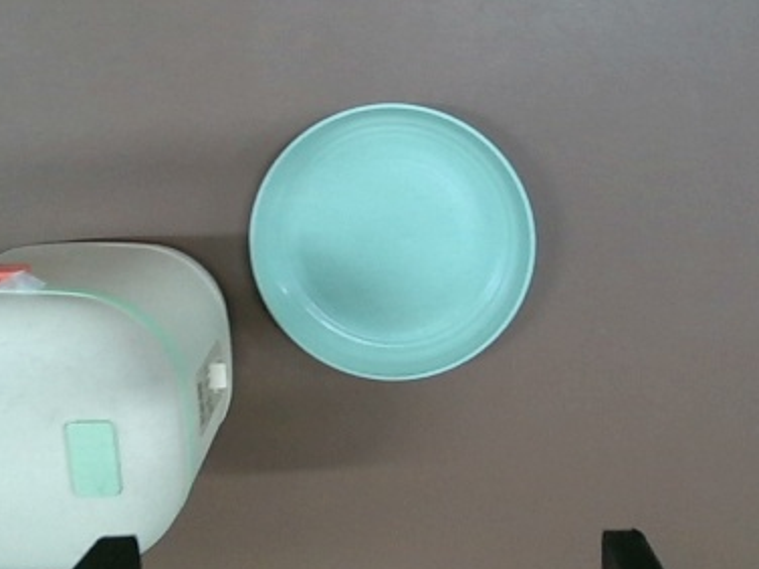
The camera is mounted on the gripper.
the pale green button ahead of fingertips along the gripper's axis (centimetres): 24.4
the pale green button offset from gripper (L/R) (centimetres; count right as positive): -17.0
